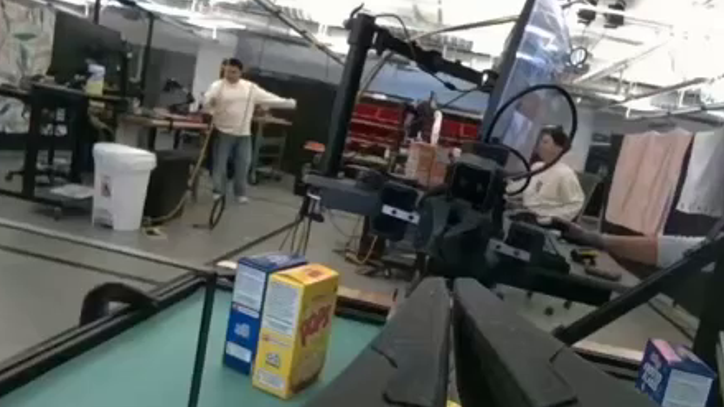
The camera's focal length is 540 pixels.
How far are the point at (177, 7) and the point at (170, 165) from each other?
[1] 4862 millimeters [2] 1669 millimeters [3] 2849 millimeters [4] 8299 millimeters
2
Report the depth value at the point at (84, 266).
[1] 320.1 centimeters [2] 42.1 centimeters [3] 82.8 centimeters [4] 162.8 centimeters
1
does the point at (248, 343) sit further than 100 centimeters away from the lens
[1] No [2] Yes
1
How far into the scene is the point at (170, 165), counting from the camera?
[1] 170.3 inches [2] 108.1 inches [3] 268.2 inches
1
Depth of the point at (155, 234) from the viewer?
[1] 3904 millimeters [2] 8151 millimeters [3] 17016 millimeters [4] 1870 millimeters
1
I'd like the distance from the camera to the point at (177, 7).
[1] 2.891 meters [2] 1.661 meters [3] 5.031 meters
3
